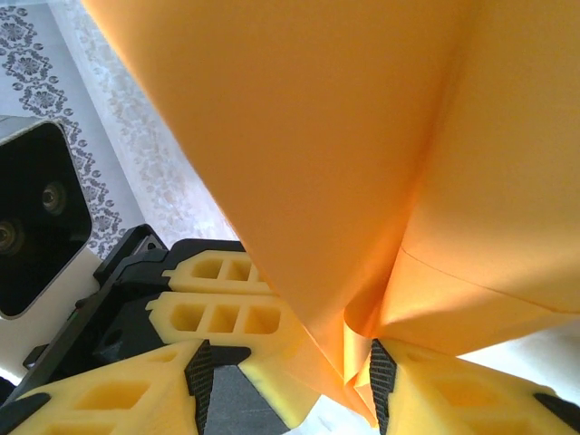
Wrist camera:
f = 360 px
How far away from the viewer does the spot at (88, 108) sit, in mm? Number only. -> 650
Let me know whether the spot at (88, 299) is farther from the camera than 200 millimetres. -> no
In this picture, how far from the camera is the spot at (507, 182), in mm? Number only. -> 69
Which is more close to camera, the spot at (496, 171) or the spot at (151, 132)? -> spot at (496, 171)
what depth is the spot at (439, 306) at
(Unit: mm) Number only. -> 85
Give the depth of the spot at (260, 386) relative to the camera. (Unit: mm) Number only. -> 99
